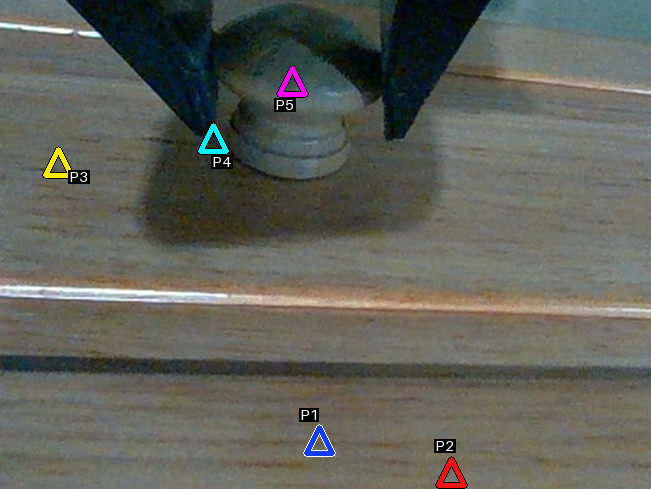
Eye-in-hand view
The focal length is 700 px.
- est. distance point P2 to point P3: 6.7cm.
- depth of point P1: 6.8cm.
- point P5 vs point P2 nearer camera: Point P2.
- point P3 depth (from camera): 9.8cm.
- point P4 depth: 10.7cm.
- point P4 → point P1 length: 5.5cm.
